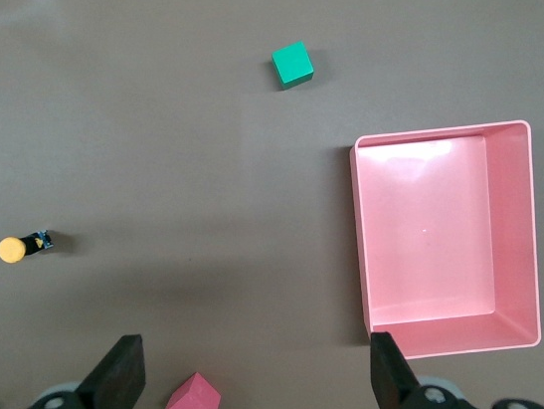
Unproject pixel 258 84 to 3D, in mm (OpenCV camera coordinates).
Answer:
(-22, -193, 615)

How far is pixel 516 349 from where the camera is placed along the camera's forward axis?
0.643 metres

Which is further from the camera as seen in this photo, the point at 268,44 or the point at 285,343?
the point at 285,343

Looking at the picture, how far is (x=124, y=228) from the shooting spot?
0.648 metres

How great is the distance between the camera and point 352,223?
2.076ft

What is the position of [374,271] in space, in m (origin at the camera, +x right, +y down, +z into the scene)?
(0.172, 0.111, 0.640)

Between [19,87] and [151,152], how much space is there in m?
0.240

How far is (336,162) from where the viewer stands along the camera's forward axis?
0.623m

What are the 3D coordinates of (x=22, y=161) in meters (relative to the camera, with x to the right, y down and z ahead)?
(-0.414, -0.071, 0.644)

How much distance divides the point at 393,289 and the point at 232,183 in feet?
1.056

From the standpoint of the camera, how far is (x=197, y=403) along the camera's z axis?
603mm

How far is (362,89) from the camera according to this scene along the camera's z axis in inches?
23.99

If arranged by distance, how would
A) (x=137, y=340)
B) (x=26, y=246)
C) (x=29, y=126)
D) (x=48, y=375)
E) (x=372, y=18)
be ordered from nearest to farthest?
(x=137, y=340) → (x=26, y=246) → (x=372, y=18) → (x=29, y=126) → (x=48, y=375)

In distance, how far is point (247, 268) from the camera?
64.7 centimetres

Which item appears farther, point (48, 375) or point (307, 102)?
point (48, 375)

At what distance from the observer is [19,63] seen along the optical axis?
627 mm

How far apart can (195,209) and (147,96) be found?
199 millimetres

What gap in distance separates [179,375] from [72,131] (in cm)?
44.9

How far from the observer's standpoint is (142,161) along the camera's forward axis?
2.085ft

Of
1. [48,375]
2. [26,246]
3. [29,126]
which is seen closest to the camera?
[26,246]

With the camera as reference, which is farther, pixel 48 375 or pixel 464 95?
pixel 48 375

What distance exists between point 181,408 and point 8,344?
0.332 m

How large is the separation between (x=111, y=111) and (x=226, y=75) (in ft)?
0.644
